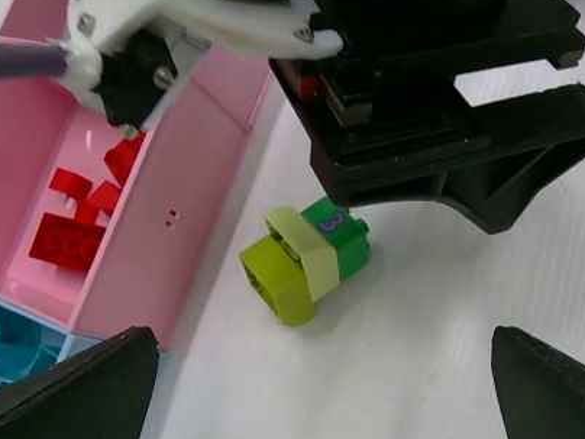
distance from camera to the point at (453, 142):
0.160 meters
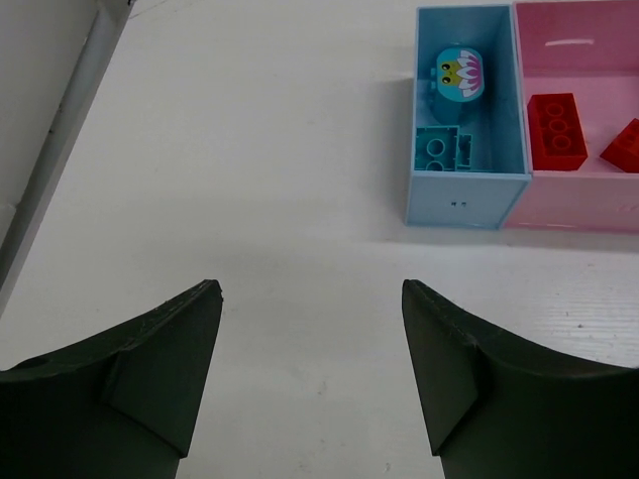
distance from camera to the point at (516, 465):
0.065 meters
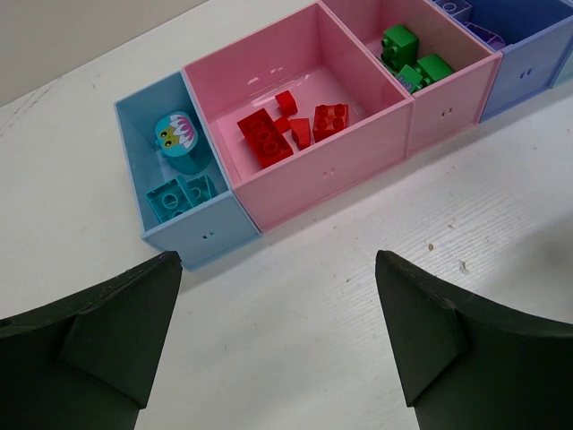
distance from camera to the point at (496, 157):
0.300 meters
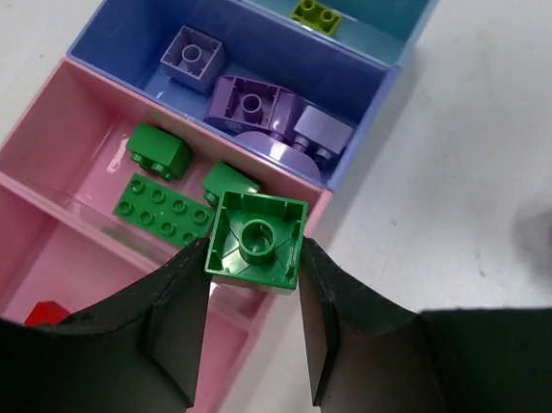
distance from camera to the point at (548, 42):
0.274 meters
